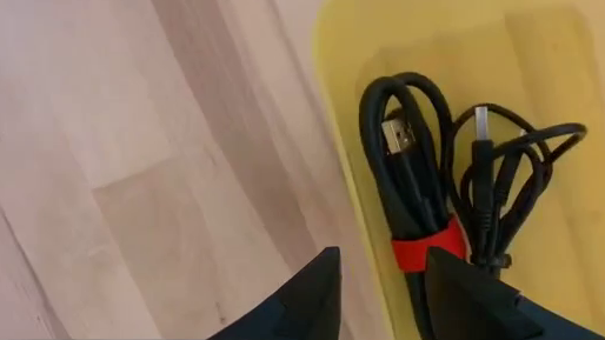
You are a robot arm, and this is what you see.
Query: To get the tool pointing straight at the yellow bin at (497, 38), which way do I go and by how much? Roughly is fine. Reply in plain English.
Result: I'd say 6 centimeters to the right and 6 centimeters up.
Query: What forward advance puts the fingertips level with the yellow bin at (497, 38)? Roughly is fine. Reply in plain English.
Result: 9 centimeters.
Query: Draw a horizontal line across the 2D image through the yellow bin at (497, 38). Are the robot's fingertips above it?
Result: No.
